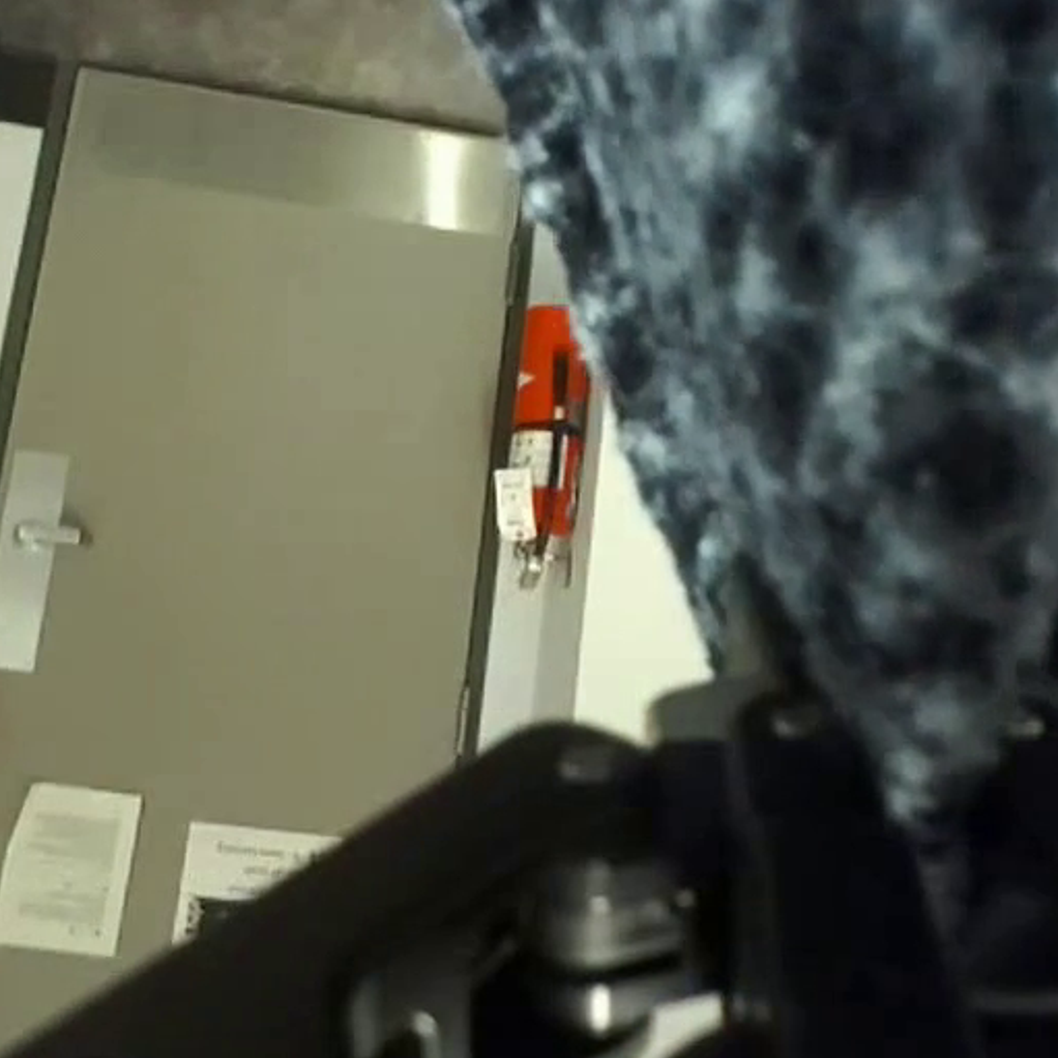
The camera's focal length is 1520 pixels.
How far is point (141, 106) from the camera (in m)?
2.772
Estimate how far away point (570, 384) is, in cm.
255.2
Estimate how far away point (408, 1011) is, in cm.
9.9
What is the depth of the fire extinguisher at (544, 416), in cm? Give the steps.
True size ≈ 48.4 cm
Opposite edges: (527, 587), (556, 305)
Apparent size = √((556 − 527)² + (587 − 305)²) = 283 px
Depth = focal length × true size ÷ apparent size = 1520 × 48.4 ÷ 283 = 260.0 cm
